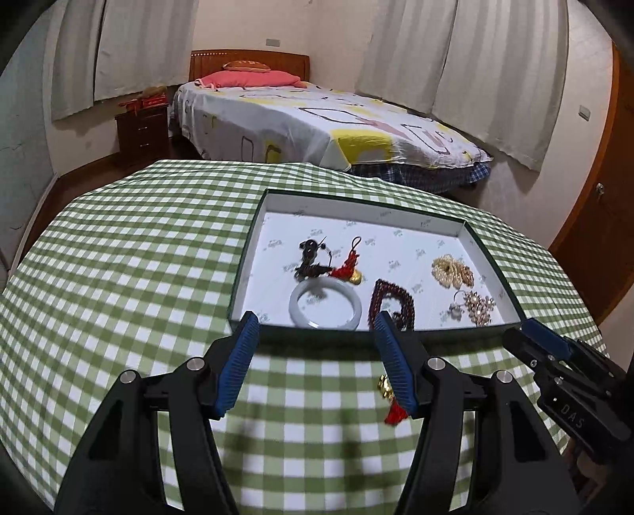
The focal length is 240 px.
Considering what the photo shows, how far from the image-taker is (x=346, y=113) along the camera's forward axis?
31.33 inches

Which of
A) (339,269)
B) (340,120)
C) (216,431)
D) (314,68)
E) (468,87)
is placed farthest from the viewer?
(314,68)

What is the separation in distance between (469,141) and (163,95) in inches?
92.57

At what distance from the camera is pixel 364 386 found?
180 mm

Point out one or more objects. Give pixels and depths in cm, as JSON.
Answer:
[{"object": "box", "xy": [256, 223], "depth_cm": 28.0}]

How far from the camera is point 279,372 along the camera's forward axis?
0.18m

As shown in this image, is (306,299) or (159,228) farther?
(159,228)

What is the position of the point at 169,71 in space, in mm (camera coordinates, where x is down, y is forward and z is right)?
(-1612, 1369, -1285)

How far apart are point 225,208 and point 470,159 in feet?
4.34

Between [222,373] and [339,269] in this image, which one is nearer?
[222,373]

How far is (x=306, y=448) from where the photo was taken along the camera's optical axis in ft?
0.45

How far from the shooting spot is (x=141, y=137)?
141.2 cm

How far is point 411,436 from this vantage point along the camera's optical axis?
14.6 cm

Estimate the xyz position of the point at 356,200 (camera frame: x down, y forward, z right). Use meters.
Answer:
(-0.079, 0.340, 0.056)

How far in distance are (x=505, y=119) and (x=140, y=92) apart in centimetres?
280.1

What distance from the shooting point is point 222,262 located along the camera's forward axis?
0.849 feet

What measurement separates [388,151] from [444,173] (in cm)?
50.2

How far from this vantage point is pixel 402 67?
1.41 metres
